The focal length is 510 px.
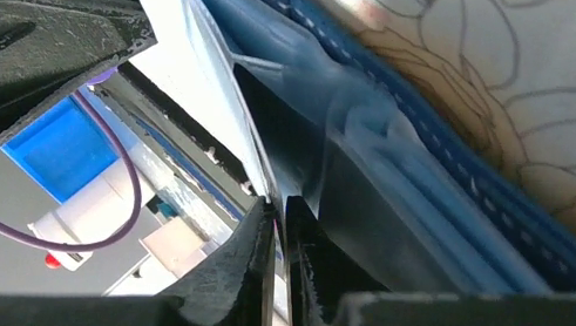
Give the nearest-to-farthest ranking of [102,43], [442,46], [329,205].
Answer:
[442,46] → [329,205] → [102,43]

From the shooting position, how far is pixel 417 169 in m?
0.083

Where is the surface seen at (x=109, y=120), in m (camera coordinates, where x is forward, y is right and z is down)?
(0.512, -0.181, -0.044)

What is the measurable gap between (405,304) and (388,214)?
0.058m

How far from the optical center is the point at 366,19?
0.266 feet

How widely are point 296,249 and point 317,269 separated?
12mm

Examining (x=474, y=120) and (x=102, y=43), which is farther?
(x=102, y=43)

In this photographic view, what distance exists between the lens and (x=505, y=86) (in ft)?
0.225

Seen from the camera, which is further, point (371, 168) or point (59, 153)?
point (59, 153)

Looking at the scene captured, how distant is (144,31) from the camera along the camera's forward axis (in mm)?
144

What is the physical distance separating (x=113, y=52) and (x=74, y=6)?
0.76 inches

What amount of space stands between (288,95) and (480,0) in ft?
0.145

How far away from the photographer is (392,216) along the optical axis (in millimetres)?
90

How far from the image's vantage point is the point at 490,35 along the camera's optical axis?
0.064 meters

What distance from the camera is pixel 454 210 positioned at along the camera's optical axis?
0.267 feet

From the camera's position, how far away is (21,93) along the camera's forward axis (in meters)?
0.144

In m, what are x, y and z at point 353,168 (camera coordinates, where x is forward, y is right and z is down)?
(0.092, 0.012, 0.001)

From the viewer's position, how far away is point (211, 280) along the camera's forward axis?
3.31 inches

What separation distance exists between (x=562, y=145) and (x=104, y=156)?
0.794 metres

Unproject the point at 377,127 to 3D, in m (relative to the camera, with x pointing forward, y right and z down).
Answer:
(0.086, 0.015, -0.006)

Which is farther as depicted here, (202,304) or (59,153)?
(59,153)

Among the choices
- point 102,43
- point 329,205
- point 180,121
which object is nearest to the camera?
point 329,205

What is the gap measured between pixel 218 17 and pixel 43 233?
0.682 metres
